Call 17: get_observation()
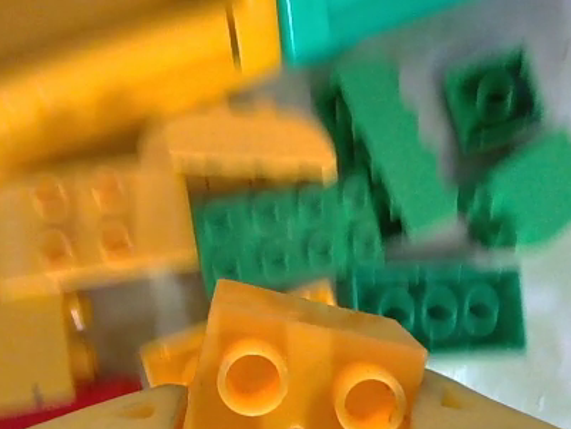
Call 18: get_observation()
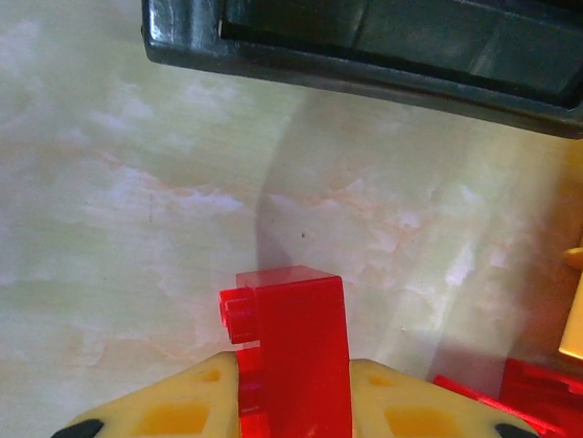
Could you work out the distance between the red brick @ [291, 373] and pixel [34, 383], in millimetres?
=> Roughly 69 millimeters.
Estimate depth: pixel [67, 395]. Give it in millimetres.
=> Somewhere near 104 millimeters.
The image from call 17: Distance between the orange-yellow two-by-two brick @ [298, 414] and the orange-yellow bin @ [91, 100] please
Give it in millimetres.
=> About 122 millimeters, straight-line.
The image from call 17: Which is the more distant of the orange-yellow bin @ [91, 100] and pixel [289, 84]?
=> I'd go with pixel [289, 84].
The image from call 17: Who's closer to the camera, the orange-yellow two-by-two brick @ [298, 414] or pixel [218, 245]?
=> Pretty sure it's the orange-yellow two-by-two brick @ [298, 414].
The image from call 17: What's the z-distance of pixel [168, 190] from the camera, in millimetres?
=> Around 171 millimeters.
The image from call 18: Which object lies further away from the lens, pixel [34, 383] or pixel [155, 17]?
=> Pixel [34, 383] is the farther one.
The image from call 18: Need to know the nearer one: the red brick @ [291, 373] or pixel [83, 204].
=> The red brick @ [291, 373] is nearer the lens.
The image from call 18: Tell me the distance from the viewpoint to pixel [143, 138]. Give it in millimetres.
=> It's roughly 113 millimeters from the lens.
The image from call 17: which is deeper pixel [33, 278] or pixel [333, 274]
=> Pixel [333, 274] is further.
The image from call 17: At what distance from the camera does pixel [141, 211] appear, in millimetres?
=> Close to 164 millimeters.
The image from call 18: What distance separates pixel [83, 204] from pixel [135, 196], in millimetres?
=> Roughly 13 millimeters.
